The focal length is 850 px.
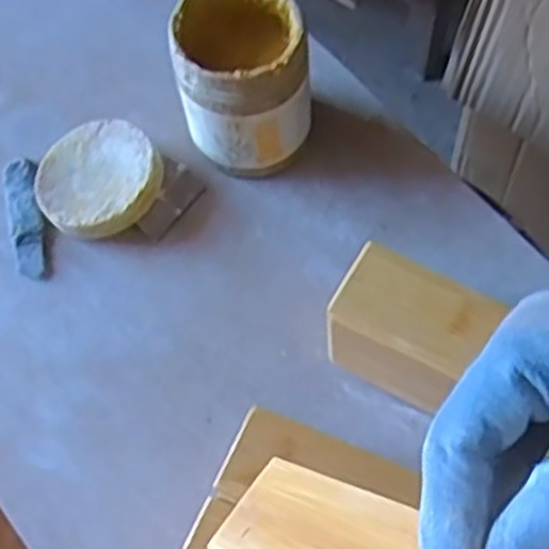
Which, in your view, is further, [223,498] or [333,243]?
[333,243]

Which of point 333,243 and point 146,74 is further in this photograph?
point 146,74

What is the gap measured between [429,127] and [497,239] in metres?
0.594

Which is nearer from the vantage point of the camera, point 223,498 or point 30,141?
point 223,498

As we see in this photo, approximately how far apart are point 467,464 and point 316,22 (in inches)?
36.82

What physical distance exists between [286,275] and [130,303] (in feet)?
0.332

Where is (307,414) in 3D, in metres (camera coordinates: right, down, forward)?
(0.020, 0.085, 0.511)

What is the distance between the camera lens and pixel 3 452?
510 mm

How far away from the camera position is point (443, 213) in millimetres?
566

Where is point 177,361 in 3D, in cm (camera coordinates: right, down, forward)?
(-6.0, 5.4, 52.6)

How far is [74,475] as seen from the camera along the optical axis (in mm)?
500

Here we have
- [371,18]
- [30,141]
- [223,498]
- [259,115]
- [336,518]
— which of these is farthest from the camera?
[371,18]

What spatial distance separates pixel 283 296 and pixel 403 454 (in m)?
0.126

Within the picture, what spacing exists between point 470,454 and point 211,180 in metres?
0.372

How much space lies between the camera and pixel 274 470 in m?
0.346

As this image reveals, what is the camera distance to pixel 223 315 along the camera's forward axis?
540 mm

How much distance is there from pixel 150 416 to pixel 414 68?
743mm

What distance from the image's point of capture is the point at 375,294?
0.459 metres

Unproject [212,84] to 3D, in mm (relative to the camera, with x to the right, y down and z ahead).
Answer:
(-36, -110, 512)

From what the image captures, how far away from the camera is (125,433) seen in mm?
508

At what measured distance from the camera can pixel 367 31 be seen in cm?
110.4

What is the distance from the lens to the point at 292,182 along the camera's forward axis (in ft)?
1.926

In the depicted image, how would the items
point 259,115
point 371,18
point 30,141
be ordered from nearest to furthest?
1. point 259,115
2. point 30,141
3. point 371,18
